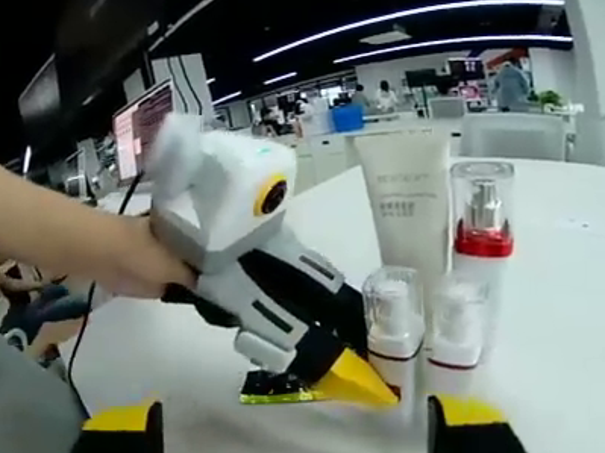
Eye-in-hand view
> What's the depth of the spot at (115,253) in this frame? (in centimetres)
16.9
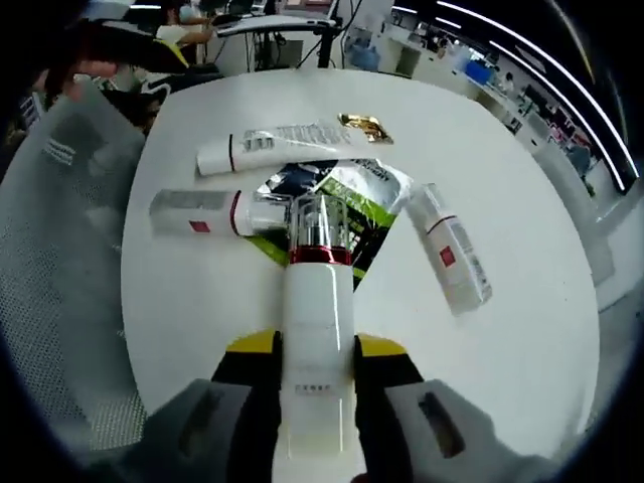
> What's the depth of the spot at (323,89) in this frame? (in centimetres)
31.5
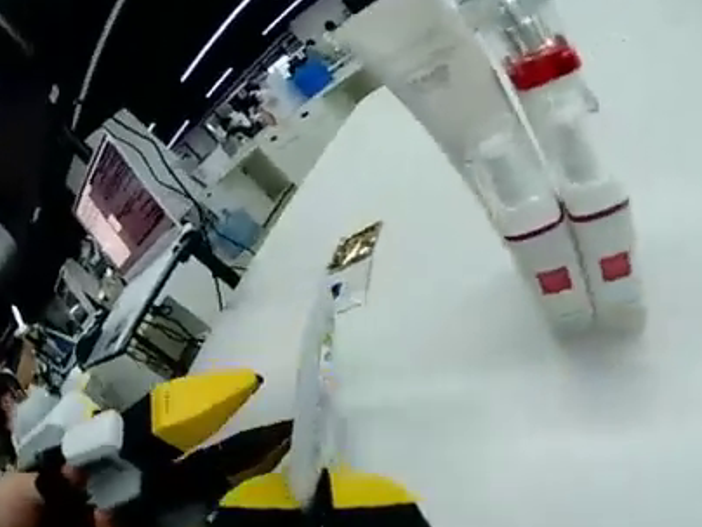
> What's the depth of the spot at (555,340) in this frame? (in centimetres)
17.8
